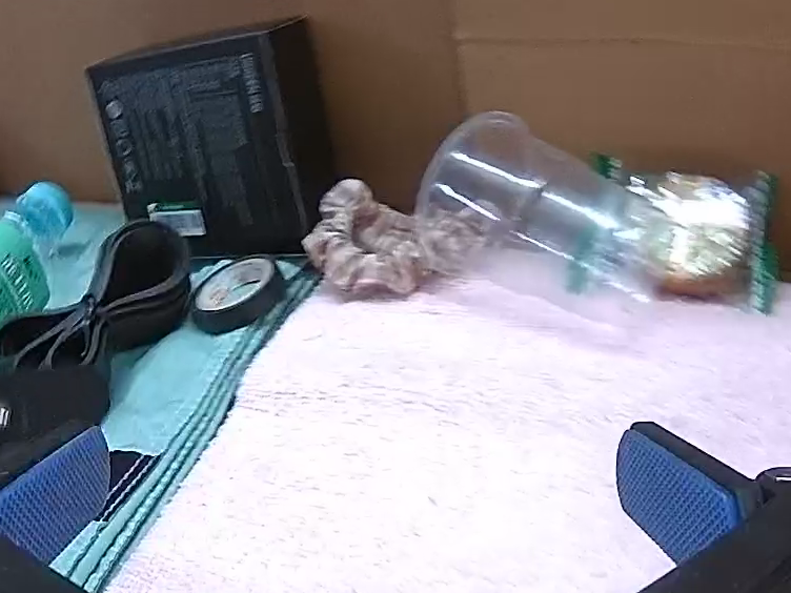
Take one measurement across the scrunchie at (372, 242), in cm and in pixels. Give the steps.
Real size ≈ 5.6 cm
Edges: (316, 226), (454, 276)
Size in the image = √((454 − 316)² + (276 − 226)²) = 147 px
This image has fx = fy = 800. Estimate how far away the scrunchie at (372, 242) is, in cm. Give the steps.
Distance from the camera = focal length × real size / size in the image = 800 × 5.6 / 147 = 30.5 cm
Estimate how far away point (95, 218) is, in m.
0.423
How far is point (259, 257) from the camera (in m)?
0.321
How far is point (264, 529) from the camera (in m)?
0.225
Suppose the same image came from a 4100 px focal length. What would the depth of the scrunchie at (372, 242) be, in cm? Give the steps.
Distance from the camera = focal length × real size / size in the image = 4100 × 5.6 / 147 = 156.2 cm
